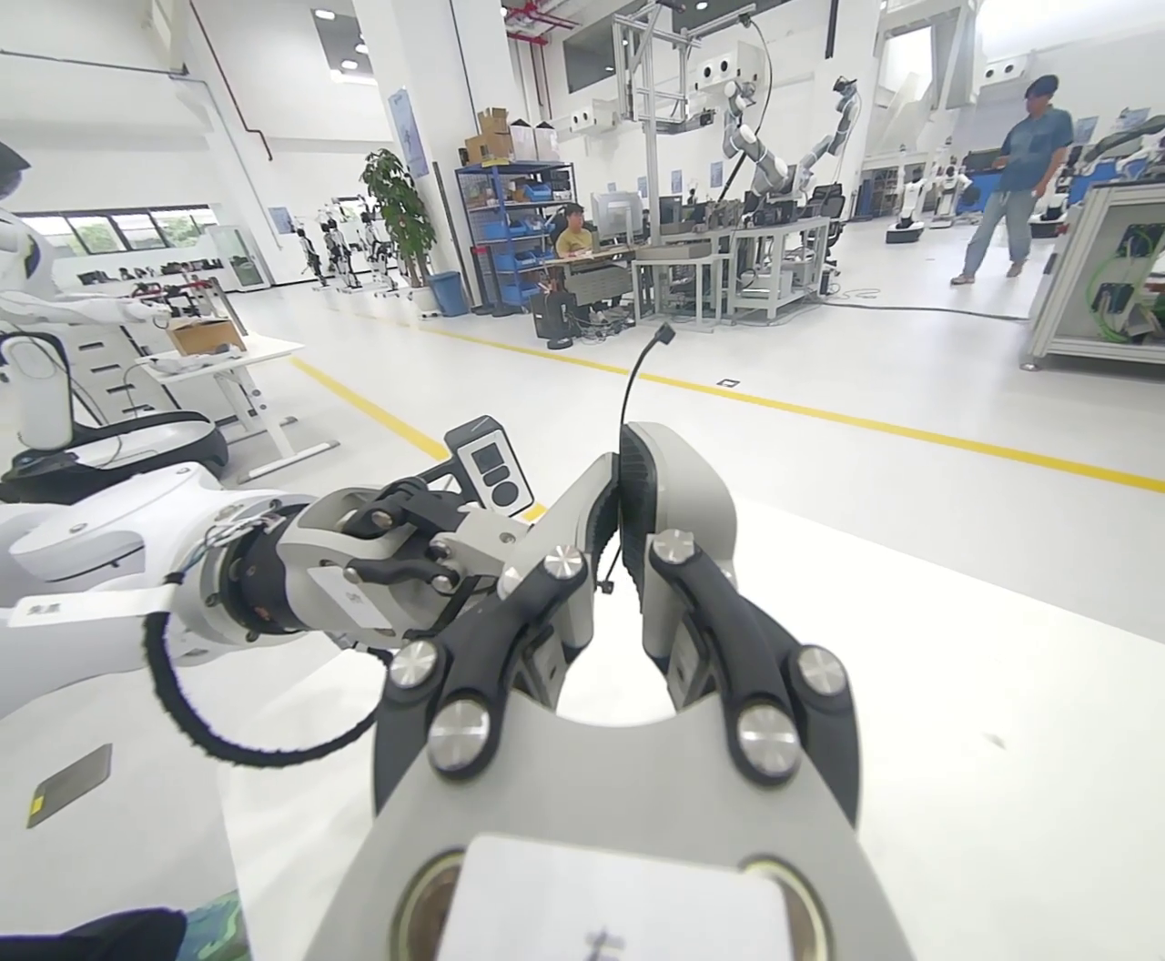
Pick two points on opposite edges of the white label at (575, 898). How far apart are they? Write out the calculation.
Real size ≈ 3.6 cm
Opposite edges: (454, 898), (783, 898)
Size in pixels = 783 - 454 = 329 px
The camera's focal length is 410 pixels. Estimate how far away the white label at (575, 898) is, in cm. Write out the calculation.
Depth = focal length * real size / size in pixels = 410 * 3.6 / 329 = 4.5 cm
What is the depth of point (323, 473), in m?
2.118
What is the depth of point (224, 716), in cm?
107.5
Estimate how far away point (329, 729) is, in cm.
36.5
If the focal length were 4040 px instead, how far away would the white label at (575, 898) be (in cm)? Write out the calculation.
Depth = focal length * real size / size in pixels = 4040 * 3.6 / 329 = 44.2 cm
